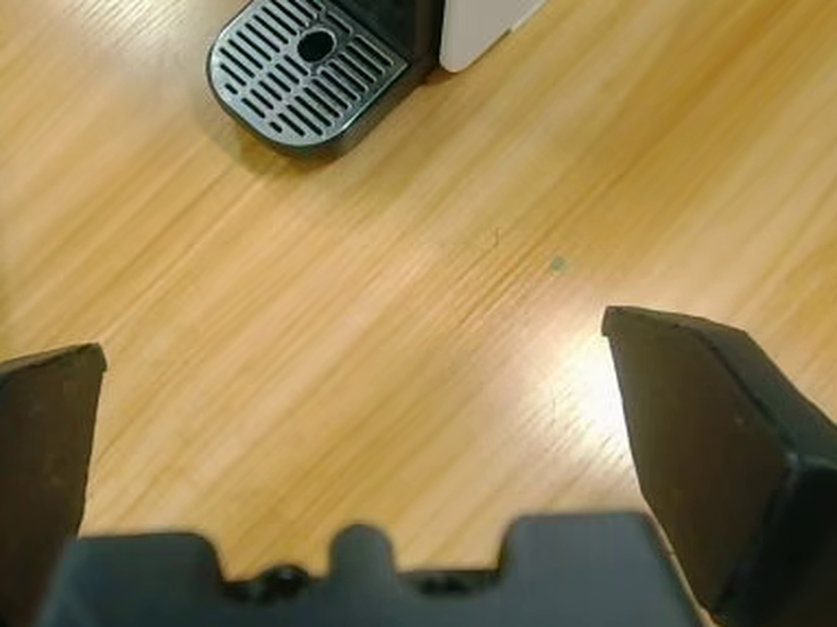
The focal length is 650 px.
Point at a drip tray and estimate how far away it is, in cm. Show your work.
Pixel: (302, 75)
Endpoints: (233, 21), (368, 125)
Size in the image = sqrt((368 - 233)**2 + (125 - 21)**2) = 170 px
Real size ~ 8.6 cm
Depth = focal length * real size / size in the image = 650 * 8.6 / 170 = 32.9 cm
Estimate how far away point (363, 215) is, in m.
0.325
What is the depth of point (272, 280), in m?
0.321
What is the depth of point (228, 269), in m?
0.324
